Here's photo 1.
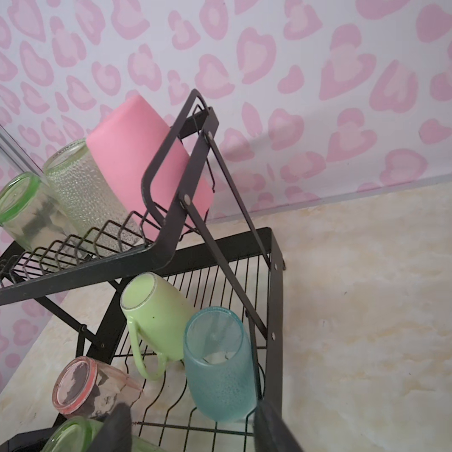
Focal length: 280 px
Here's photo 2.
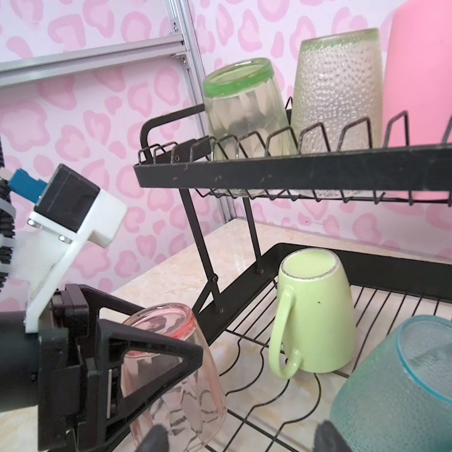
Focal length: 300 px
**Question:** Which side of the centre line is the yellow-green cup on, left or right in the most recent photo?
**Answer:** right

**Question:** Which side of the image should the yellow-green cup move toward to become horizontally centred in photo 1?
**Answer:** right

